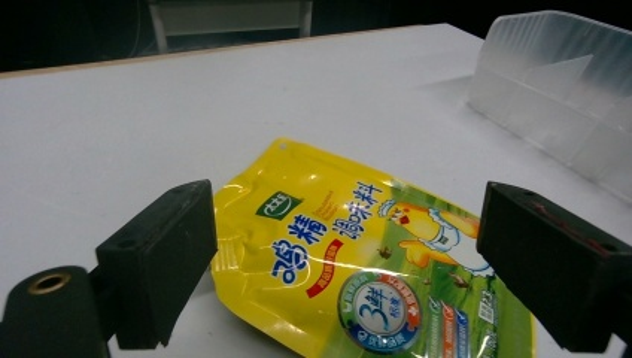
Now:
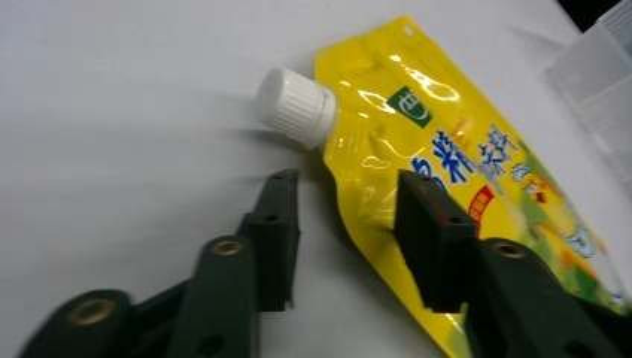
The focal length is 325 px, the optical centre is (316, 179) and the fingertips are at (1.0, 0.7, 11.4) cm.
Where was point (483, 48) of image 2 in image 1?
[394, 115]
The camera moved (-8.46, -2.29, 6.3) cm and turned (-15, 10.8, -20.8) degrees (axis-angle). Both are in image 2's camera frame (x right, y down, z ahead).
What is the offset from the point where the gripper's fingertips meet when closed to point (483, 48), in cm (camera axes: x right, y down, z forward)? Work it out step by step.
In image 1: (394, 115)
Lens distortion: small
Without the rotation = (394, 115) rotated by (15, -10.8, 20.8) degrees = (370, 49)
Disparity in x = 370 - 483 = -113 px
Pixels from centre = 370 - 316 = 54 px
Depth = (focal length · move right - pixels from centre · move ahead) / disparity = (325 · (-8.46) - 54 · 6.3) / (-113) = (-2749.5 - 340.2) / (-113) = -3089.7 / (-113) = 27.3 cm
Right of the camera ≈ 14.2 cm
Down from the camera ≈ -11.1 cm
From the fingertips = (right, down, depth) - fingertips = (14.2, -11.1, 27.3) - (1.0, 0.7, 11.4) = (13.2, -11.8, 15.9) cm
Is that point where the fingertips would close? no
